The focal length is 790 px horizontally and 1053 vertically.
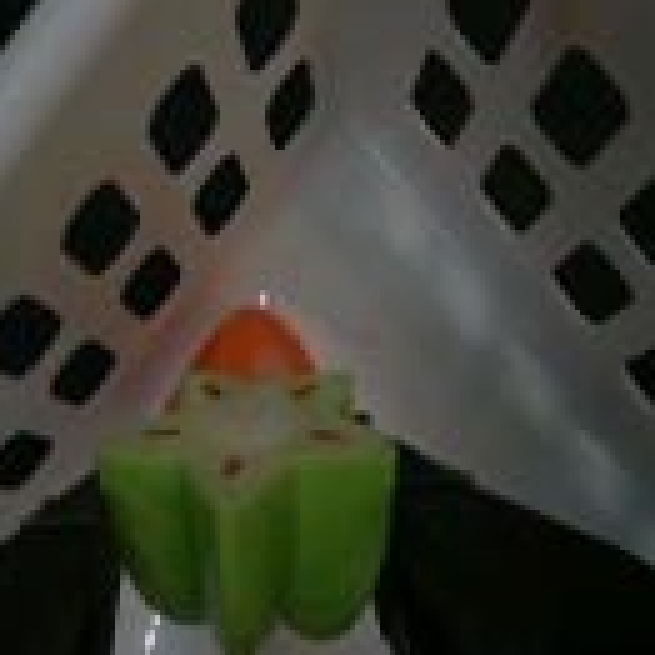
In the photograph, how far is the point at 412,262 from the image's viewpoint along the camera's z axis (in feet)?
0.804

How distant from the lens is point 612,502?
0.787ft

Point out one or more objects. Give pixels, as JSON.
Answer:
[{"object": "white basket", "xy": [532, 167]}]

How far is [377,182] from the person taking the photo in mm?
247

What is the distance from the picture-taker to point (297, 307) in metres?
0.244

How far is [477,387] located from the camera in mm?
242

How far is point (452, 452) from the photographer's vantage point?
0.241 meters

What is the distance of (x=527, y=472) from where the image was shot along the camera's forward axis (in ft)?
0.789

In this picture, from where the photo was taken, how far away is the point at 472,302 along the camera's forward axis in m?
0.244
